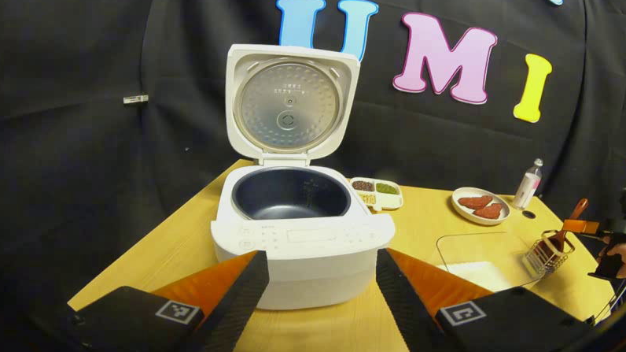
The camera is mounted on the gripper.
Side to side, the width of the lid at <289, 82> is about 227 mm.
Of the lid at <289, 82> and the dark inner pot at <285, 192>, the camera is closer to the lid.
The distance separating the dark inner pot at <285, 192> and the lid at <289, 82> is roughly 255 mm.
